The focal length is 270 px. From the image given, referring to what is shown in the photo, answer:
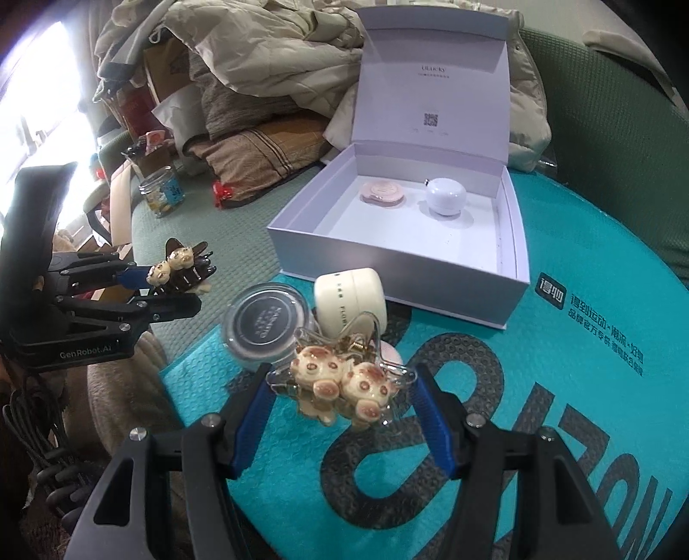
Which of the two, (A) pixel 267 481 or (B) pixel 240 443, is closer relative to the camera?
(B) pixel 240 443

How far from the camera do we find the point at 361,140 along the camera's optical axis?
32.6cm

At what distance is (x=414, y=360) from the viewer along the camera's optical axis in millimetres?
195

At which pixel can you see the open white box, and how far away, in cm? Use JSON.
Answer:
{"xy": [388, 258], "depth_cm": 19.3}

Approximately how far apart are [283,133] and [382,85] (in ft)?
0.60

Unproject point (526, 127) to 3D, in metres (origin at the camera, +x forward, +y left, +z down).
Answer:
(0.294, -0.310, -0.286)

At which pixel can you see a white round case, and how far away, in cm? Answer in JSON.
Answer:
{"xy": [446, 198], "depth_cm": 26.2}

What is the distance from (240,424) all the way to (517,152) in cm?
50.0

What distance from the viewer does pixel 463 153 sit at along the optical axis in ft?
0.92

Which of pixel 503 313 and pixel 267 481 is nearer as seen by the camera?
pixel 267 481

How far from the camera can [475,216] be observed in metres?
0.28

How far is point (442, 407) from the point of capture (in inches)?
3.13

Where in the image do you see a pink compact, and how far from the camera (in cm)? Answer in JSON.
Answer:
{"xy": [380, 191], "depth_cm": 31.3}

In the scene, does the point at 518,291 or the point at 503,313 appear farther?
the point at 503,313

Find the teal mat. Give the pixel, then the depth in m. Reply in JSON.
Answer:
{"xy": [559, 387], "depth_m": 0.156}

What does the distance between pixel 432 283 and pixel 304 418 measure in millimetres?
139

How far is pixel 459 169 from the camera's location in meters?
0.30

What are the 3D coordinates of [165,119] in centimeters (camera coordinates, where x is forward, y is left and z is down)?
(36.8, 37.2, -37.6)

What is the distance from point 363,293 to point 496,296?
102 millimetres

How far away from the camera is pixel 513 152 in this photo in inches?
12.76

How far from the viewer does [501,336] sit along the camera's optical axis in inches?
7.62
